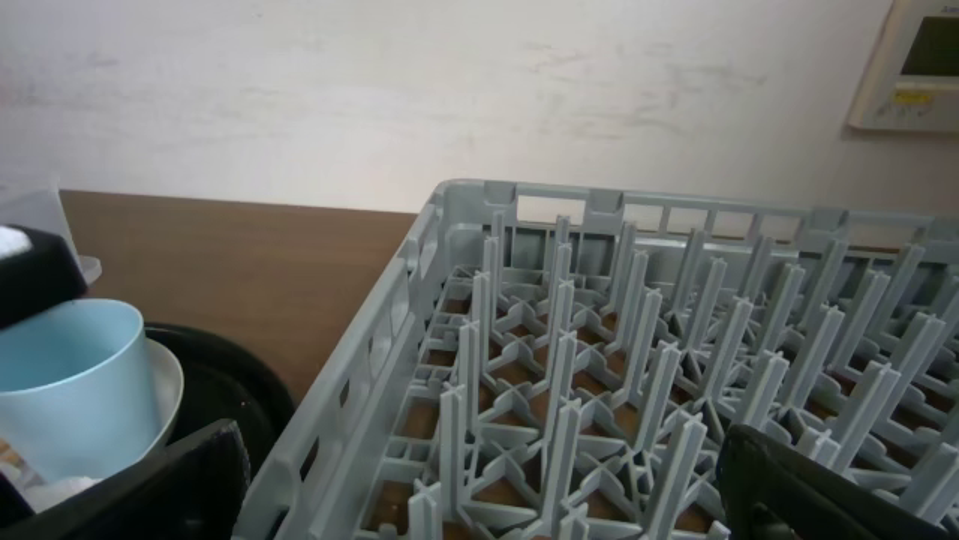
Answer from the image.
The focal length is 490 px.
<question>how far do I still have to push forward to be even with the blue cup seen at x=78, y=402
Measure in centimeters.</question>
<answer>around 9.3 cm</answer>
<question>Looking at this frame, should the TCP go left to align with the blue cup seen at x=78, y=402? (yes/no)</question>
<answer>yes</answer>
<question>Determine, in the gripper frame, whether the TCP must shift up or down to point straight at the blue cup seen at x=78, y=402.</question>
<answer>down</answer>
